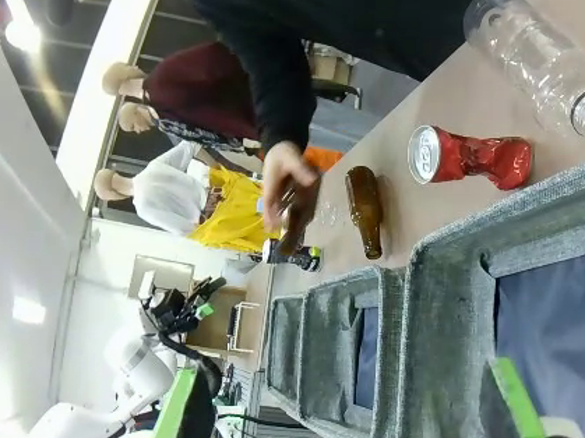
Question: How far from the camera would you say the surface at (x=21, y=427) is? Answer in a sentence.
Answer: From the lens, the surface at (x=21, y=427) is about 3.98 metres away.

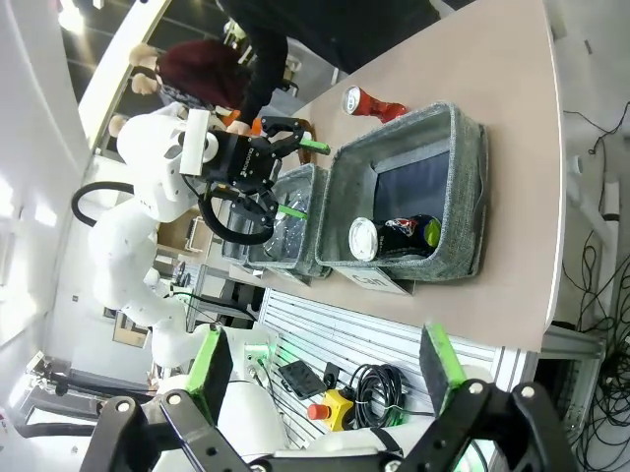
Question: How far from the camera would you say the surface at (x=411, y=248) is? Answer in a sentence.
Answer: From the lens, the surface at (x=411, y=248) is about 0.49 metres away.

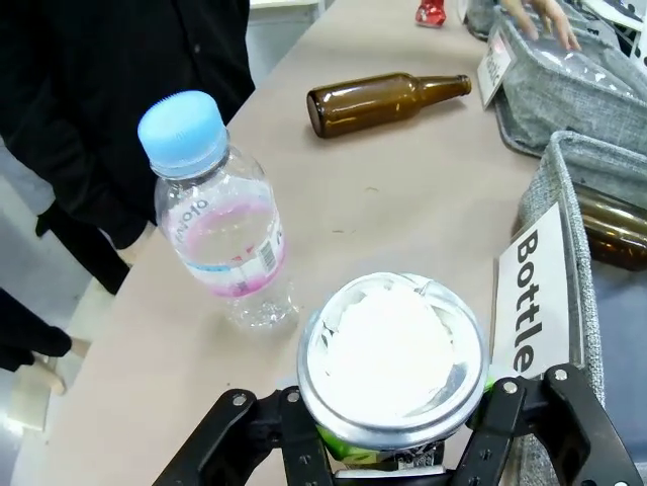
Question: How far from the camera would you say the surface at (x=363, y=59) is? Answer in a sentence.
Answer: From the lens, the surface at (x=363, y=59) is about 0.50 metres away.

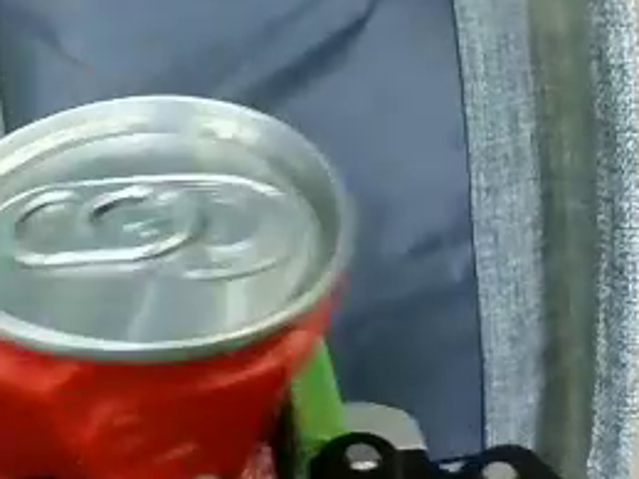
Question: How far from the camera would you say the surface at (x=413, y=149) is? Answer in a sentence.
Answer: From the lens, the surface at (x=413, y=149) is about 0.31 metres away.

